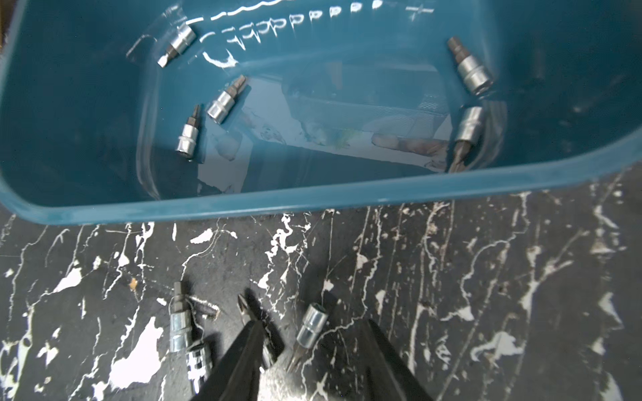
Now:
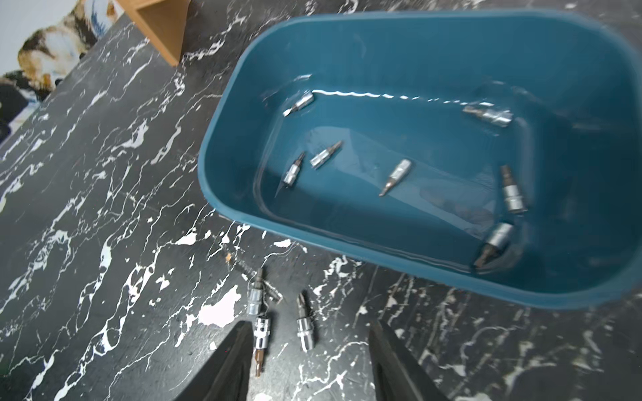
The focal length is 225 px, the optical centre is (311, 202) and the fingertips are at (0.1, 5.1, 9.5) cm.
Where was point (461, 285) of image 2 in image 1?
[446, 191]
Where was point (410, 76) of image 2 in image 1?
out of view
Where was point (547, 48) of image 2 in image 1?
out of view
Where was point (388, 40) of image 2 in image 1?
out of view
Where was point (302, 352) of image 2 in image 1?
[261, 374]
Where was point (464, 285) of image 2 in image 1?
[449, 190]
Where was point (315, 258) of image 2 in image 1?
[250, 241]
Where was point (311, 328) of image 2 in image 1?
[266, 335]
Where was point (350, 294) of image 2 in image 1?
[306, 270]
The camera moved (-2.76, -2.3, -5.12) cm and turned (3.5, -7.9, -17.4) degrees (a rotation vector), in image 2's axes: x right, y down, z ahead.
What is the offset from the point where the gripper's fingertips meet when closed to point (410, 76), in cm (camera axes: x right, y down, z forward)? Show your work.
Match in image 1: out of view, so can't triangulate
Depth ≈ 19.6 cm
Right of the camera ≈ 8.7 cm
Down from the camera ≈ -10.4 cm
Offset = (right, down, depth) − fingertips = (8.7, -10.4, 19.6) − (0.1, 5.1, 9.5) = (8.6, -15.5, 10.1) cm
Would closing now pinch that exact spot? no
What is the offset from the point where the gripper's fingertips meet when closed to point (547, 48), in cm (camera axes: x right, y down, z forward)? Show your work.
Match in image 1: out of view, so can't triangulate
Depth ≈ 14.5 cm
Right of the camera ≈ 15.3 cm
Down from the camera ≈ -9.3 cm
Offset = (right, down, depth) − fingertips = (15.3, -9.3, 14.5) − (0.1, 5.1, 9.5) = (15.2, -14.4, 5.0) cm
Would closing now pinch that exact spot? no
